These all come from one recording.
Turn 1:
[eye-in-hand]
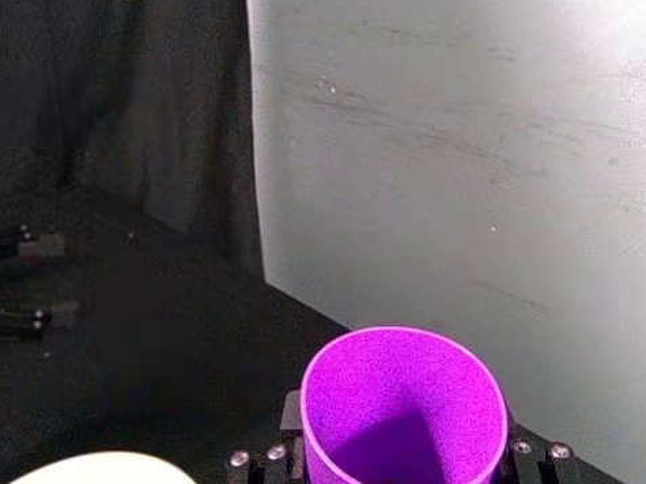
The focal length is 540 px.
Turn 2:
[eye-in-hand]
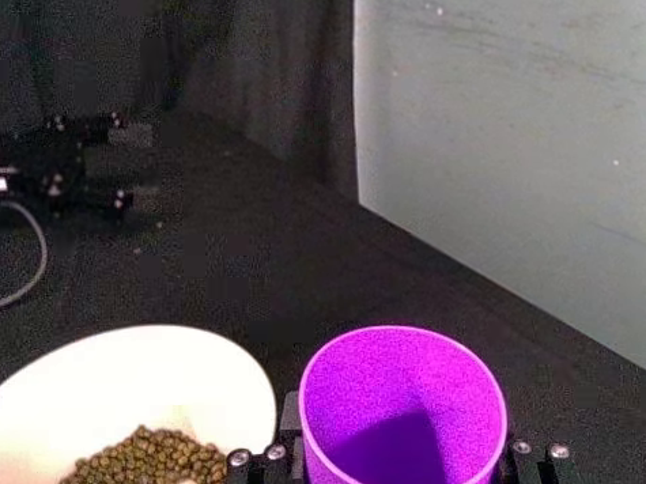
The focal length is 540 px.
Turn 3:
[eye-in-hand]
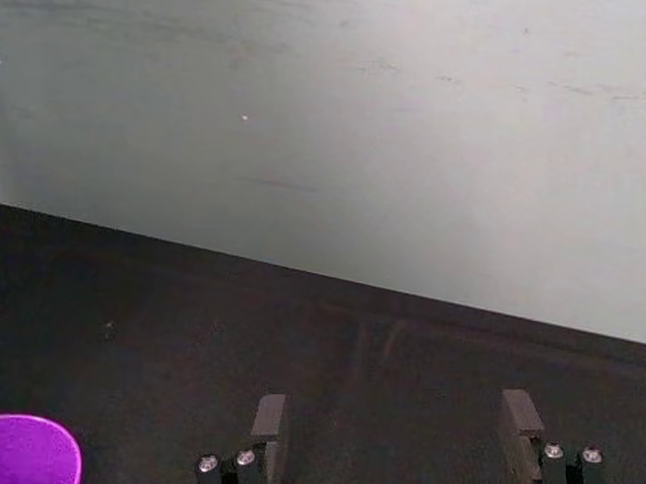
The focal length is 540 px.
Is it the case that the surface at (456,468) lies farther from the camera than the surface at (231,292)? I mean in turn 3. no
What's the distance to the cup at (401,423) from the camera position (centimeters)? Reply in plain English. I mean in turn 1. 16.6 cm.
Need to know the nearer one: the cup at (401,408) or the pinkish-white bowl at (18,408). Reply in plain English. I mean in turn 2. It's the cup.
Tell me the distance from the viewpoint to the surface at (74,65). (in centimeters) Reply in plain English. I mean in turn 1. Close to 84.9 cm.
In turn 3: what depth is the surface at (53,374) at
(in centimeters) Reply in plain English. Roughly 34.8 cm from the viewpoint.
